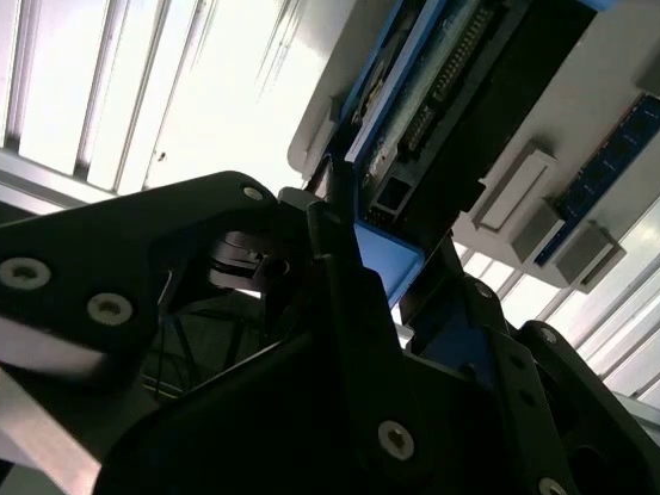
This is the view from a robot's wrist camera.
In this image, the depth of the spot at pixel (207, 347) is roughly 55.2 in.
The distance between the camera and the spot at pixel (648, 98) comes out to 9.3 in.
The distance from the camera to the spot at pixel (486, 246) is 11.6 in.
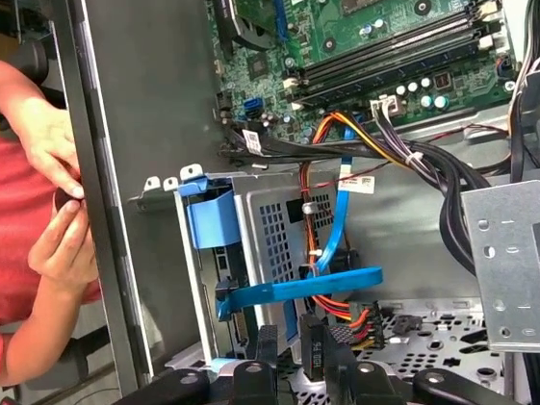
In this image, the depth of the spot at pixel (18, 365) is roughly 24.9 in.
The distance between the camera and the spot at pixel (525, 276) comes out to 5.2 in.
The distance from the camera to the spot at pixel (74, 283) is 20.7 in.
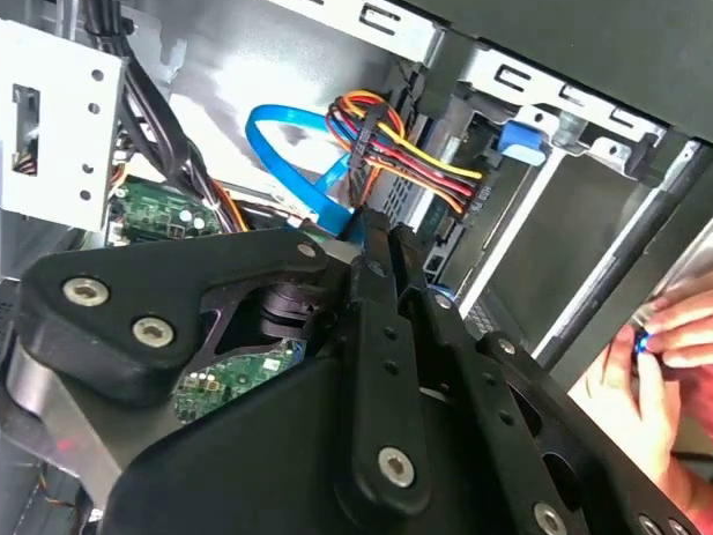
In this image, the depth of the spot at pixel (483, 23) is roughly 5.3 in.
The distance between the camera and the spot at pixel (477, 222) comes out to 7.5 in.
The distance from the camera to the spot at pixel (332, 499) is 2.4 in.
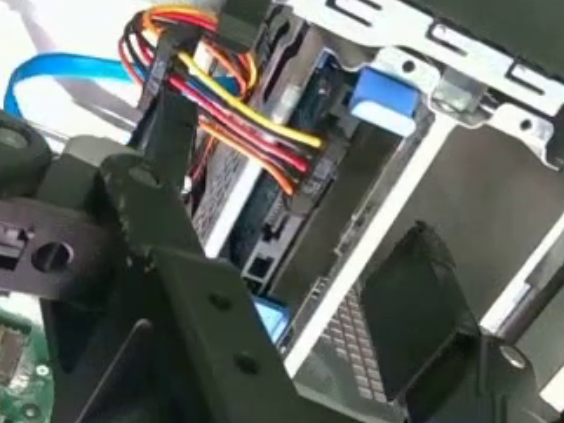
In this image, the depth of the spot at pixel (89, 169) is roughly 4.2 in.
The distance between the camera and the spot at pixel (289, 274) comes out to 8.0 in.
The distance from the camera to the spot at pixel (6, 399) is 15.5 in.
